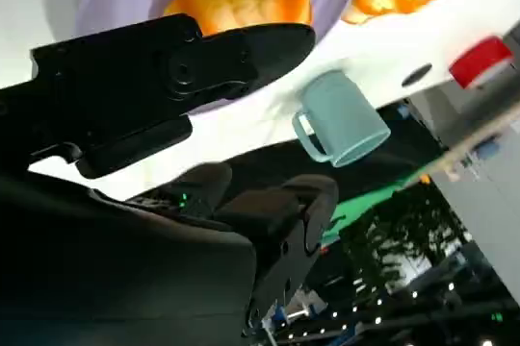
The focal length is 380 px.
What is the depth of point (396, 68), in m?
0.549
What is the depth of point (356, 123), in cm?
41.9
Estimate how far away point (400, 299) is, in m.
4.226
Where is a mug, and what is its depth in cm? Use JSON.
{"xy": [348, 126], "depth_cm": 42.0}
